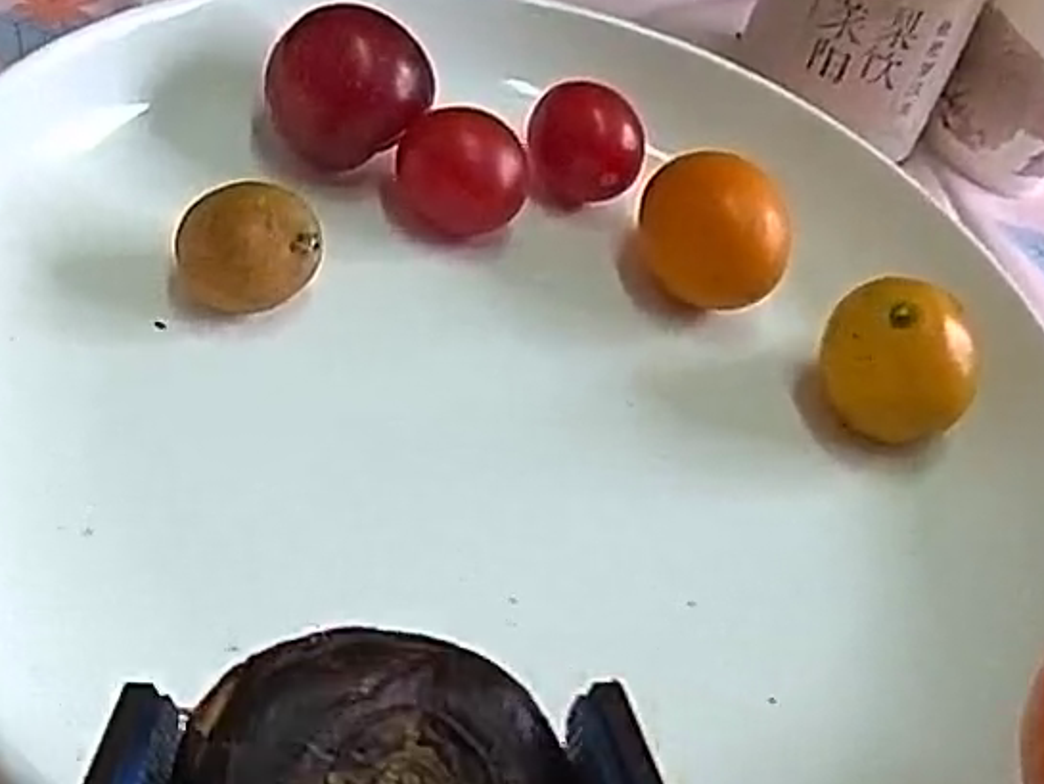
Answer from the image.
If this photo were turned upside down, which would then appear lower in it: the small brownish-yellow fruit located at (248, 248) or the plum?
A: the small brownish-yellow fruit B: the plum
-> B
Was the camera aimed too far right to have the plum centred?
A: yes B: no
-> A
